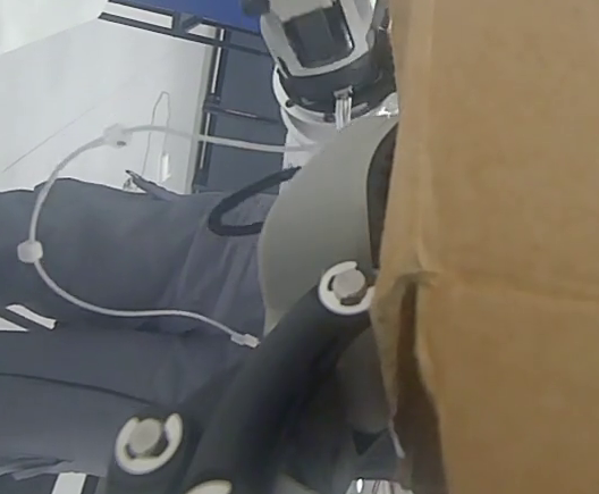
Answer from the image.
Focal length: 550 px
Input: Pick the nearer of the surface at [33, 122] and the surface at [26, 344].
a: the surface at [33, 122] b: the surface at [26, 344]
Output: b: the surface at [26, 344]
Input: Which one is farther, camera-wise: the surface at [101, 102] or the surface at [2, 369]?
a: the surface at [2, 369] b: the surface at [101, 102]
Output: b: the surface at [101, 102]
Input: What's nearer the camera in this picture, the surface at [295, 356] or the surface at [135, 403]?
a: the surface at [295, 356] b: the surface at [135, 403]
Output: a: the surface at [295, 356]
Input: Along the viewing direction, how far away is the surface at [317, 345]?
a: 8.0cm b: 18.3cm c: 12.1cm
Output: a: 8.0cm
